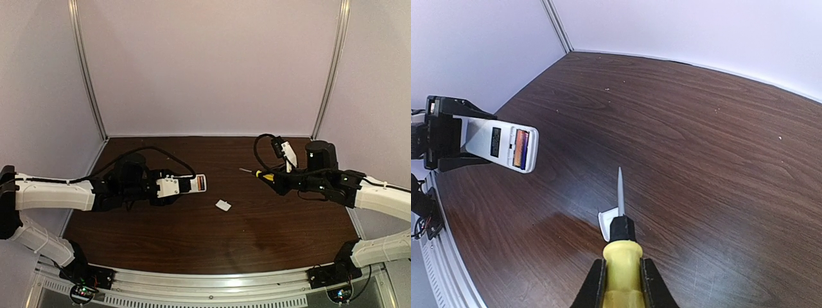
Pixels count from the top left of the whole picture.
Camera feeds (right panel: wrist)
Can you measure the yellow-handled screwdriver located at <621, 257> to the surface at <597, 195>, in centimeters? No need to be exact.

27 cm

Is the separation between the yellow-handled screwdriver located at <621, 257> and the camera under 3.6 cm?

Nope

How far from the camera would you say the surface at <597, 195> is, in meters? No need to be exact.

0.35 m

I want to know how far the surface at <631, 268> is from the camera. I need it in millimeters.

82 mm

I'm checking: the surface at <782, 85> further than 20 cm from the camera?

Yep

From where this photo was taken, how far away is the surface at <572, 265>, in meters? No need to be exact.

0.29 m

